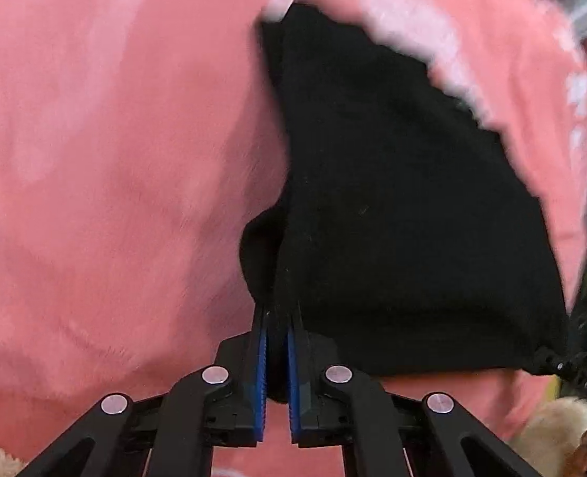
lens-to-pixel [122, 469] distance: 0.05 m.
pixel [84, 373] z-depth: 0.13 m.
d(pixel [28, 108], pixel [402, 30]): 0.37 m.
